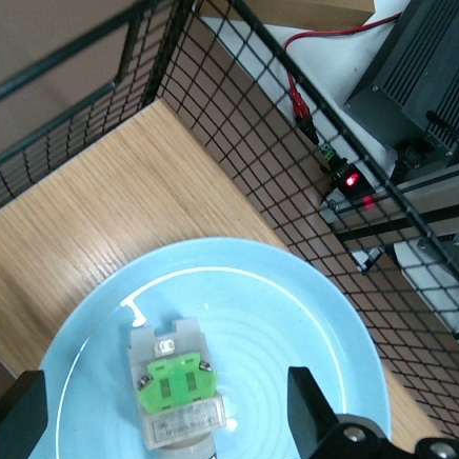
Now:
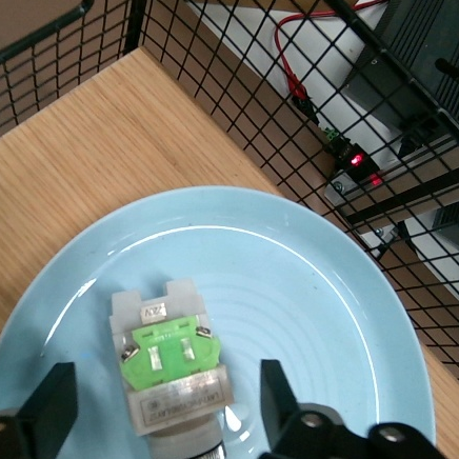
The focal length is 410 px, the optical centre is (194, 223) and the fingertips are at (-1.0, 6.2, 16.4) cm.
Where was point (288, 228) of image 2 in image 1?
[281, 272]
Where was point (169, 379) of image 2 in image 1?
[176, 405]
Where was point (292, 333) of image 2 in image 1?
[277, 359]
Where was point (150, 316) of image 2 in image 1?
[161, 350]
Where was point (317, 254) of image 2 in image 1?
[305, 293]
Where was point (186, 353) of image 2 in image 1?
[190, 384]
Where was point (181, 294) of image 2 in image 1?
[188, 332]
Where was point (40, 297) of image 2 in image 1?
[71, 329]
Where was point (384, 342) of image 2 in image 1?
[355, 370]
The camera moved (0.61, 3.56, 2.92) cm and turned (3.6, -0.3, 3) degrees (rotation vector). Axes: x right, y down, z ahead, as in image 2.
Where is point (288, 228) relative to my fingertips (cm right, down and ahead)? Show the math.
Same point in image 1: (281, 272)
Lens distortion: small
With the camera's turn undone = (281, 272) rotated by (-3.6, 0.3, -3) degrees = (287, 294)
Parallax in y = 294 − 228 = 66 px
Pixels from centre = 294 − 223 = 71 px
Depth = (focal length × move down − pixels from centre × move ahead) ÷ parallax = (410 × 3.56 − 71 × 2.92) ÷ 66 = (1459.6 − 207.32) ÷ 66 = 1252.28 ÷ 66 = 19.0 cm
Right of the camera = (x − centre x) × depth ÷ focal length = (288 − 194) × 19.0 ÷ 410 = 4.4 cm
Down from the camera = (y − centre y) × depth ÷ focal length = (228 − 223) × 19.0 ÷ 410 = 0.2 cm
Offset = (right, down, depth) − fingertips = (4.4, 0.2, 19.0) − (-1.0, 6.2, 16.4) = (5.4, -6.0, 2.6) cm
Would the fingertips close on that exact spot? no
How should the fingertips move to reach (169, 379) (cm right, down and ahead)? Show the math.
Same point in image 1: (176, 405)
Lens distortion: small
With the camera's turn undone = (176, 405) rotated by (-3.6, 0.3, -3) degrees = (188, 437)
Parallax in y = 437 − 379 = 58 px
Pixels from centre = 437 − 223 = 214 px
Depth = (focal length × move down − pixels from centre × move ahead) ÷ parallax = (410 × 3.56 − 214 × 2.92) ÷ 58 = (1459.6 − 624.88) ÷ 58 = 834.72 ÷ 58 = 14.4 cm
Right of the camera = (x − centre x) × depth ÷ focal length = (169 − 194) × 14.4 ÷ 410 = -0.9 cm
Down from the camera = (y − centre y) × depth ÷ focal length = (379 − 223) × 14.4 ÷ 410 = 5.5 cm
Offset = (right, down, depth) − fingertips = (-0.9, 5.5, 14.4) − (-1.0, 6.2, 16.4) = (0.1, -0.7, -2.0) cm
Would the fingertips close on that exact spot? yes
